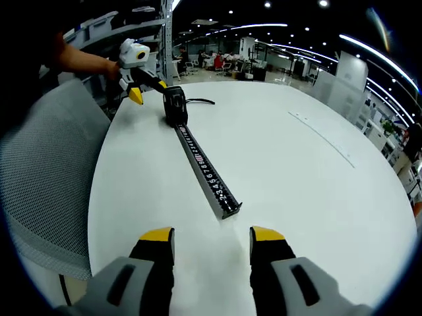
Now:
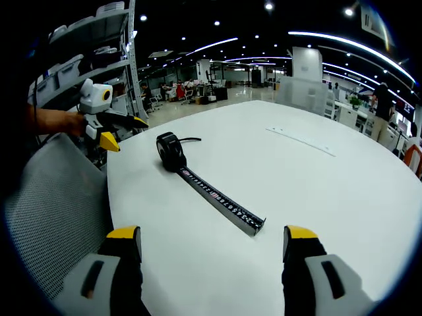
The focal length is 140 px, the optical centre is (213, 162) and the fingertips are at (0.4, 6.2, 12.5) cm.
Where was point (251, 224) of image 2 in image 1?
[223, 204]
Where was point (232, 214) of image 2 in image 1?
[207, 184]
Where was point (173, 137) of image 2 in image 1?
[179, 91]
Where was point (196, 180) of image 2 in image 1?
[188, 139]
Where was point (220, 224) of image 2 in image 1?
[191, 192]
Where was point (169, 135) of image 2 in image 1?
[176, 88]
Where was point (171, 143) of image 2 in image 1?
[175, 96]
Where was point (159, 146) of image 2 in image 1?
[164, 97]
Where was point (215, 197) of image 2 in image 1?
[198, 160]
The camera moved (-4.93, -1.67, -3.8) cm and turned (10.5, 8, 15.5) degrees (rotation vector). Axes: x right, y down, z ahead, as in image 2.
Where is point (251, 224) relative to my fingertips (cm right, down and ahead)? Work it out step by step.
Same point in image 1: (223, 204)
Lens distortion: too large to triangulate
Depth by eye ≈ 18.4 cm
Right of the camera ≈ 5.6 cm
Down from the camera ≈ 9.0 cm
Offset = (right, down, depth) - fingertips = (5.6, 9.0, 18.4) - (0.4, 6.2, 12.5) = (5.2, 2.8, 5.9) cm
Between the fingers? no
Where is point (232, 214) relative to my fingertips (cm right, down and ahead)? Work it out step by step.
Same point in image 1: (207, 184)
Lens distortion: small
Without the rotation = (207, 184) rotated by (-10.5, -8, -15.5) degrees = (197, 215)
Shift in x = 197 - 232 = -35 px
Pixels from centre = 197 - 213 = -16 px
Depth = (focal length · move right - pixels from centre · move ahead) / shift = (140 · (-4.93) - (-16) · (-3.8)) / (-35) = (-690.2 - 60.8) / (-35) = -751 / (-35) = 21.5 cm
Right of the camera ≈ 3.1 cm
Down from the camera ≈ 8.4 cm
Offset = (right, down, depth) - fingertips = (3.1, 8.4, 21.5) - (0.4, 6.2, 12.5) = (2.7, 2.2, 9.0) cm
Between the fingers? no
